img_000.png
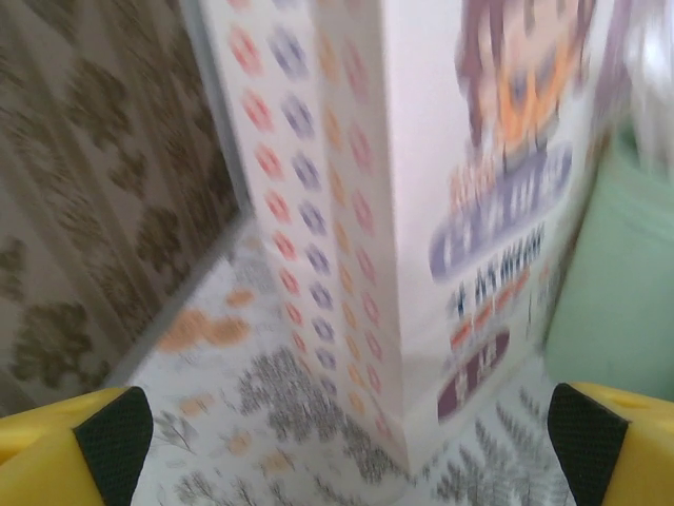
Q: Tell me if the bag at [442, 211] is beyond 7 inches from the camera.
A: no
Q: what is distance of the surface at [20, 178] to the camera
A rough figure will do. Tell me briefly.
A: It's about 11 inches away.
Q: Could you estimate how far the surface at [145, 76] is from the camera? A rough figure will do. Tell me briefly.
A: Somewhere near 15 inches.
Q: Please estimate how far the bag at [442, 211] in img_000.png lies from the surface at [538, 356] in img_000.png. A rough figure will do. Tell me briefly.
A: Around 8 inches, point to point.
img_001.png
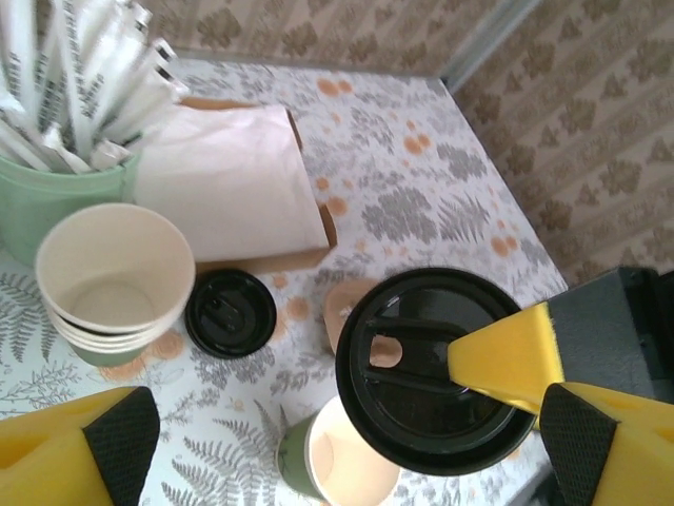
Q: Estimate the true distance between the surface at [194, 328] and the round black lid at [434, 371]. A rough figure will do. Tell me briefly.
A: Estimated: 11 inches.
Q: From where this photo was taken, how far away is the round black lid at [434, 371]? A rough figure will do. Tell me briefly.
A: 7 inches or so.
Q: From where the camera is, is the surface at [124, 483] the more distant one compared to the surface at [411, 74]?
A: no
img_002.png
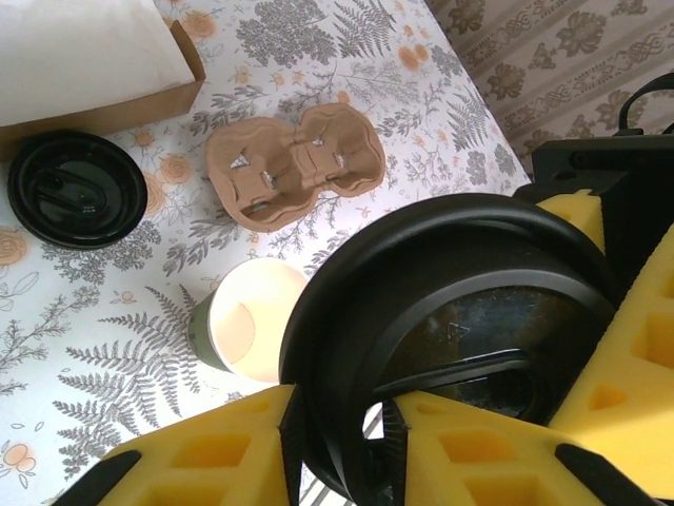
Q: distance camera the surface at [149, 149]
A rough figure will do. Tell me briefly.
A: 15 inches from the camera.
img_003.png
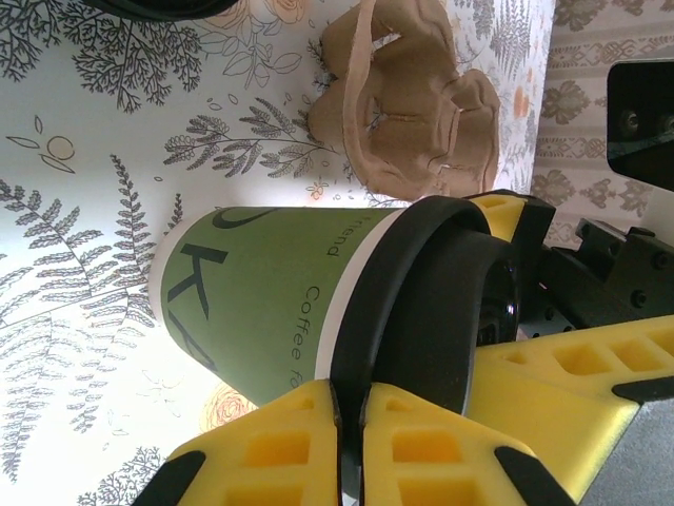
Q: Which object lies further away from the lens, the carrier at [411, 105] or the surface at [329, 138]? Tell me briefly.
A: I think the carrier at [411, 105].
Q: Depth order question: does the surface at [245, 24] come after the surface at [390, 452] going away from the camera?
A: yes
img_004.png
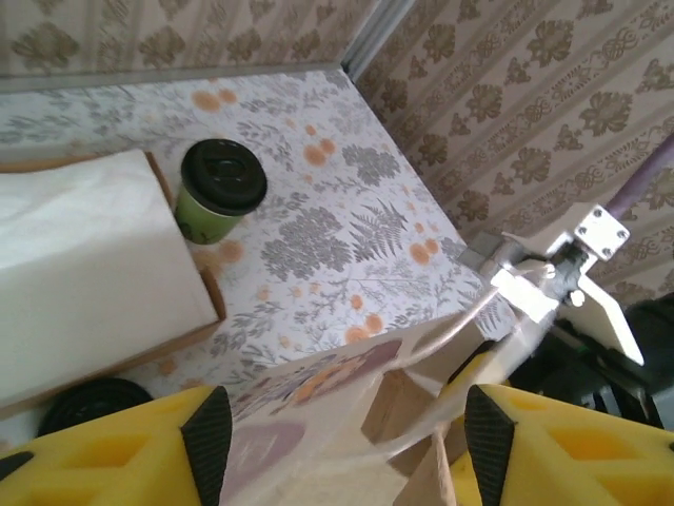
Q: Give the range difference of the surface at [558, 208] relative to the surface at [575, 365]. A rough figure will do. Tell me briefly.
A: It's 21 inches deeper.
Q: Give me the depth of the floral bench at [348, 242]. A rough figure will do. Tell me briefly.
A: About 24 inches.
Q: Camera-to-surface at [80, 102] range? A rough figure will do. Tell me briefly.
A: Its depth is about 19 inches.
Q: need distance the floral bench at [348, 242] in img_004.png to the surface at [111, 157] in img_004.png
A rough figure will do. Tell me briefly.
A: approx 13 inches
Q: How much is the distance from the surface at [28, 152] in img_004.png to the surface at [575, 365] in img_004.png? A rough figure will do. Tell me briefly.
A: approx 21 inches
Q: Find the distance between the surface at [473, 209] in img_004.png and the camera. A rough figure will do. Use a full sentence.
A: The camera is 32 inches from the surface at [473, 209] in img_004.png.
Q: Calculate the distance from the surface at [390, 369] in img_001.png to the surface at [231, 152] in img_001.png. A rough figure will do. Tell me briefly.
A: Roughly 15 inches.
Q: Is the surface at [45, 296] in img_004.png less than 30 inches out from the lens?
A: yes
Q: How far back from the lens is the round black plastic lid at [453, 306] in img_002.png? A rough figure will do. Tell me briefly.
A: Depth: 3 inches.
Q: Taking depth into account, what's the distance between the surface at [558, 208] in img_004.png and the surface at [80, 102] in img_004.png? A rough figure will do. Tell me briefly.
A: I'd say 29 inches.
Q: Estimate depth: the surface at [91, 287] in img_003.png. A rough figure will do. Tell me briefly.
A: Depth: 6 inches.
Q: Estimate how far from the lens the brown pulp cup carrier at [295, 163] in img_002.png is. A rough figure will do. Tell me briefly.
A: Roughly 16 inches.
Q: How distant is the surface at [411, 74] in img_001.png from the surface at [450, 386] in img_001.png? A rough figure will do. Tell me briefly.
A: Straight line: 34 inches.
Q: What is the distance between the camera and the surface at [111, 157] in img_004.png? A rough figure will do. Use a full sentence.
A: The camera is 16 inches from the surface at [111, 157] in img_004.png.
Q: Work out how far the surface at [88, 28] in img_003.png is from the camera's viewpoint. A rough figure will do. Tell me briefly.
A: It's about 5 inches away.
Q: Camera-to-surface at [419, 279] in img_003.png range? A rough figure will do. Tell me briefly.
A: Maybe 4 inches.
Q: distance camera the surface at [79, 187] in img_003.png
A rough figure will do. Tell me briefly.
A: Approximately 5 inches.
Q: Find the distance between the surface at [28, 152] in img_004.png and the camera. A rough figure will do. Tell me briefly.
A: Estimated at 17 inches.
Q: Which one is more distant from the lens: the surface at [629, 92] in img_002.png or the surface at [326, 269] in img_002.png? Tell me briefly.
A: Probably the surface at [629, 92] in img_002.png.
